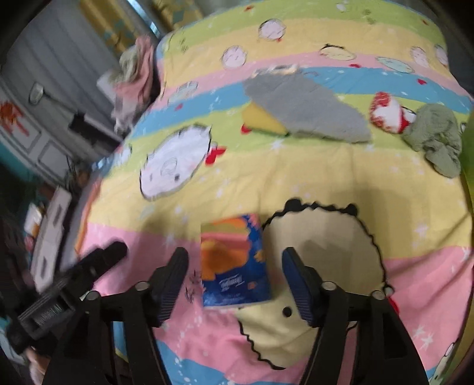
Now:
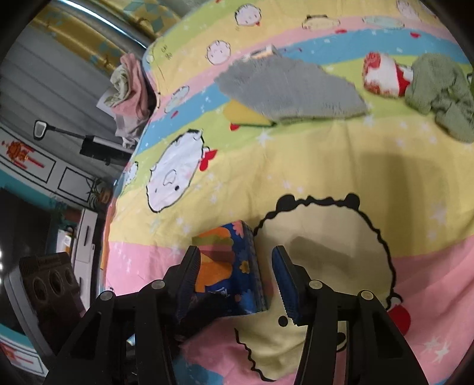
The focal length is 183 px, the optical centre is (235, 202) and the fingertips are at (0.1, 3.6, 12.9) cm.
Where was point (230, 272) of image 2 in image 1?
[245, 260]
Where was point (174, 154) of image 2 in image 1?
[176, 145]
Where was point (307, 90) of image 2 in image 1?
[325, 112]
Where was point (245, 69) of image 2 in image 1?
[272, 80]
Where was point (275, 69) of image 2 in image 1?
[299, 87]
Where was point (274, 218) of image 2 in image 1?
[282, 217]
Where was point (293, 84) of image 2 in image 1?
[314, 104]
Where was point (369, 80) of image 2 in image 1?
[377, 116]
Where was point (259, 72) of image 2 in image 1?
[285, 86]
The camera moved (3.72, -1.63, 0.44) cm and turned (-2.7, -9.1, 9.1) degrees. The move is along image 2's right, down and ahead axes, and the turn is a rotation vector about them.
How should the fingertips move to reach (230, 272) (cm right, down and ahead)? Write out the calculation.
In image 1: (245, 260)
Lens distortion: small
Without the rotation = (245, 260) rotated by (2.7, 9.1, -9.1) degrees = (283, 247)
Disparity in x = 283 - 230 = 53 px
Pixels from centre = 283 - 235 = 48 px
Depth = (focal length · move right - pixels from centre · move ahead) / disparity = (183 · 3.72 - 48 · 0.44) / 53 = (680.76 - 21.12) / 53 = 659.64 / 53 = 12.4 cm
Right of the camera ≈ -0.4 cm
Down from the camera ≈ 5.0 cm
Offset = (right, down, depth) - fingertips = (-0.4, 5.0, 12.4) - (0.1, 3.6, 12.9) = (-0.5, 1.4, -0.5) cm
Between the fingers? maybe
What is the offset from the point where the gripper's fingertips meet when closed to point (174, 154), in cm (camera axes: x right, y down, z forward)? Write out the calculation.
In image 1: (176, 145)
Lens distortion: small
Without the rotation = (176, 145) rotated by (2.7, 9.1, -9.1) degrees = (197, 146)
Disparity in x = 197 - 174 = 23 px
Pixels from centre = 197 - 235 = -38 px
Depth = (focal length · move right - pixels from centre · move ahead) / disparity = (183 · 3.72 - (-38) · 0.44) / 23 = (680.76 - (-16.72)) / 23 = 697.48 / 23 = 30.3 cm
Right of the camera ≈ -10.8 cm
Down from the camera ≈ -8.5 cm
Offset = (right, down, depth) - fingertips = (-10.8, -8.5, 30.3) - (0.1, 3.6, 12.9) = (-10.9, -12.1, 17.4) cm
Between the fingers? no
